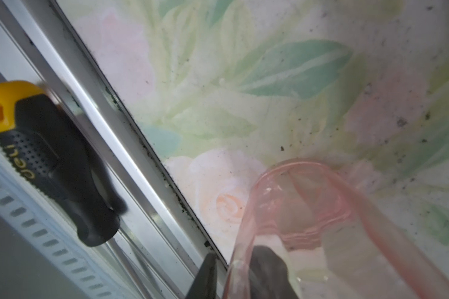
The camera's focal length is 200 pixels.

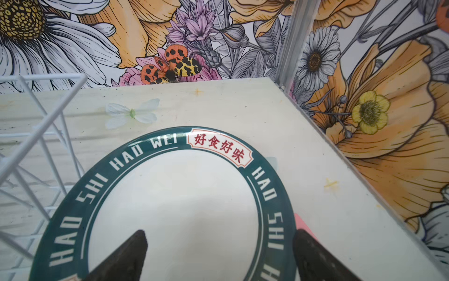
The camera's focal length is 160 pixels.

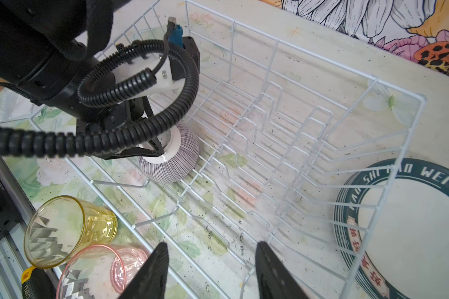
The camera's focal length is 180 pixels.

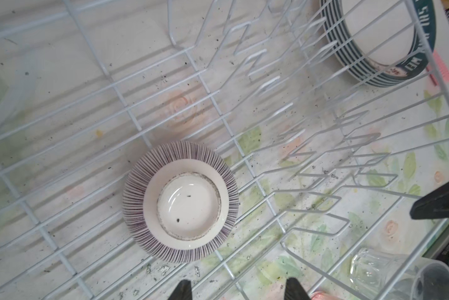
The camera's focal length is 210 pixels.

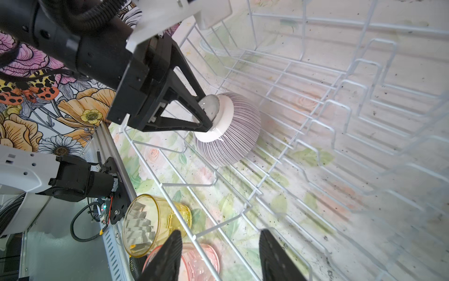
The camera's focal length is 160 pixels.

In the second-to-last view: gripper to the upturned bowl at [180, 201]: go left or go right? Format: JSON {"value": "left"}
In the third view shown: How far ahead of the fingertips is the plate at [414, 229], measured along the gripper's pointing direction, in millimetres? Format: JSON {"value_mm": 113}
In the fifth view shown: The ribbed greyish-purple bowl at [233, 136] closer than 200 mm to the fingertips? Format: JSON {"value": true}
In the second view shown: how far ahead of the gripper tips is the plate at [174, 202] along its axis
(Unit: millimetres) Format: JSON {"value_mm": 64}
